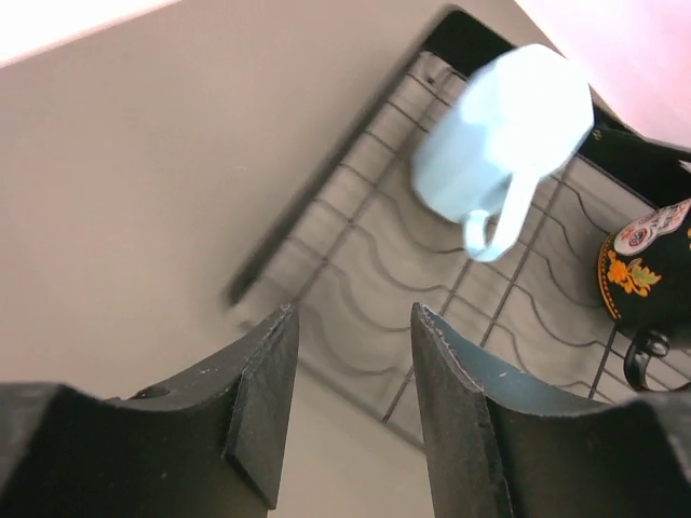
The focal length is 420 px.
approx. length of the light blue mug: 0.124 metres
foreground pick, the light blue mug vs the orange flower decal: the light blue mug
